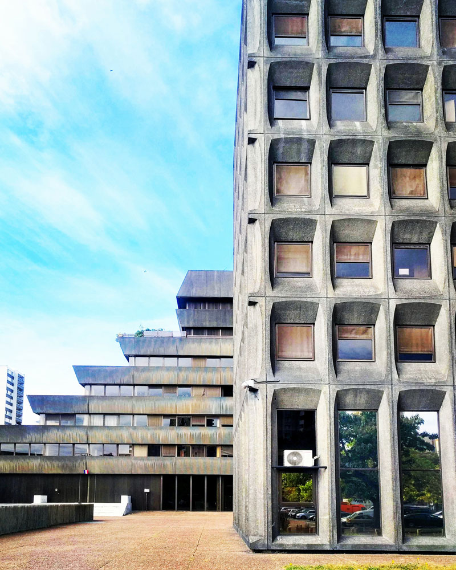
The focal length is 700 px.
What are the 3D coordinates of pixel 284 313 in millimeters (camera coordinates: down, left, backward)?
(1021, -2053, -25266)

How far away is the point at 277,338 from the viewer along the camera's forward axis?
25188 mm

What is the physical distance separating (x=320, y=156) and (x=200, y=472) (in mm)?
39333

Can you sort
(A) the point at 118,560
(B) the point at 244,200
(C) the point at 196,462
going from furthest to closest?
(C) the point at 196,462
(B) the point at 244,200
(A) the point at 118,560

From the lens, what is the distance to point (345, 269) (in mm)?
25922

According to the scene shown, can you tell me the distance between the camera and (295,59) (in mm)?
26828

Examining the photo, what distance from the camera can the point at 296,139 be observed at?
26.4 metres

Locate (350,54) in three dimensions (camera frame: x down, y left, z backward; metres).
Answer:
(-8.96, -4.77, -27.11)

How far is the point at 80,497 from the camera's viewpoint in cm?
5919

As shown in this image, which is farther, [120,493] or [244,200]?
[120,493]

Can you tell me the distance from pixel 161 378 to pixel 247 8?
1600 inches

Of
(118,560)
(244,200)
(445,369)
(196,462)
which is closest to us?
(118,560)

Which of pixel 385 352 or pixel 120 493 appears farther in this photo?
pixel 120 493

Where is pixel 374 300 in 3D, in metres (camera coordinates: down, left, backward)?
(0.57, -5.29, -25.25)

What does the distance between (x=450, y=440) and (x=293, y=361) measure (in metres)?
5.99

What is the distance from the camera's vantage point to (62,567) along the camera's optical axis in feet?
61.7

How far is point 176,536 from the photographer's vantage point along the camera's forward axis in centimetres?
3020

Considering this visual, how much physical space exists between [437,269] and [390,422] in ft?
19.4

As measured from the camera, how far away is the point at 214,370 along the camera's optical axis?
207 feet

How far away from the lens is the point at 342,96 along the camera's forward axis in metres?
27.3

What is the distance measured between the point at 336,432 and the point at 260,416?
105 inches

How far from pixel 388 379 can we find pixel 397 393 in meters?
0.57
